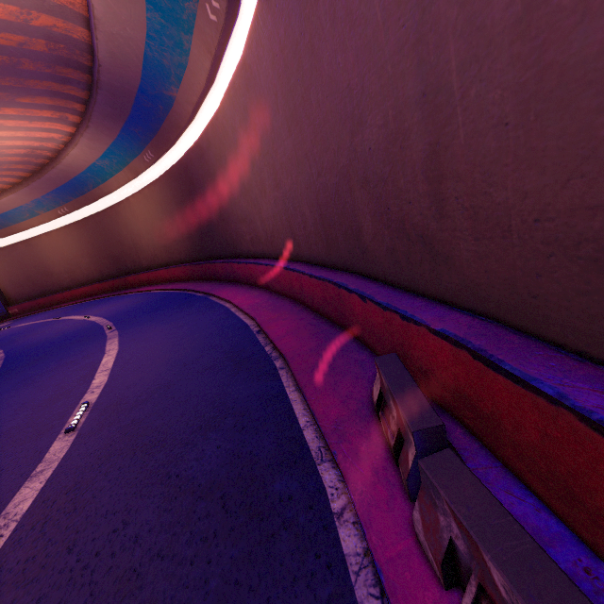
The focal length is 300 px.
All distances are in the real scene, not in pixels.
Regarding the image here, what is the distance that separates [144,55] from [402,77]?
13.3 metres

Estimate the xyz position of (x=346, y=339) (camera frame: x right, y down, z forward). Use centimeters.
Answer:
(103, 86, 696)

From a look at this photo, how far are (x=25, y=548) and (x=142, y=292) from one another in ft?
80.1

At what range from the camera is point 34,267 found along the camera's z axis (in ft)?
111

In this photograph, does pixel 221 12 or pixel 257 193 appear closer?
pixel 221 12

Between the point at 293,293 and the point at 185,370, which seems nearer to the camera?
the point at 185,370

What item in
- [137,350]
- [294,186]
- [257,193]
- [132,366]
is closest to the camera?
[294,186]

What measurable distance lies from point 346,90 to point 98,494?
24.5 feet

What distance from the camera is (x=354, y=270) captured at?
282 inches

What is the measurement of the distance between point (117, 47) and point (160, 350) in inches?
469

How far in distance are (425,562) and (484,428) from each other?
1487 millimetres

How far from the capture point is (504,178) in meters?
2.81

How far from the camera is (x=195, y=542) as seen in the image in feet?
11.5

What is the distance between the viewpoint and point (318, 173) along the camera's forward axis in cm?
711

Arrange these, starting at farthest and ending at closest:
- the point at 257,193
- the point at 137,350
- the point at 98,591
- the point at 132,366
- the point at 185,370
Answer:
the point at 257,193 → the point at 137,350 → the point at 132,366 → the point at 185,370 → the point at 98,591

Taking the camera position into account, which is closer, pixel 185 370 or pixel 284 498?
pixel 284 498

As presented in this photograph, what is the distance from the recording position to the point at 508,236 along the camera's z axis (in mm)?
2971

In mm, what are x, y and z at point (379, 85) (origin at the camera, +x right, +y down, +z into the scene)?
(1055, -2936, 4094)

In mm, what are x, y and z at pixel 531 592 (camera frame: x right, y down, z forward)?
(1234, 1558, 1621)

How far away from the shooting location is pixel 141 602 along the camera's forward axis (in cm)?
305

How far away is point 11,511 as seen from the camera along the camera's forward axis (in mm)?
4793

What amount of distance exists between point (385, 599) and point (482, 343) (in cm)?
247

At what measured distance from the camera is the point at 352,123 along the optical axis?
5078 mm
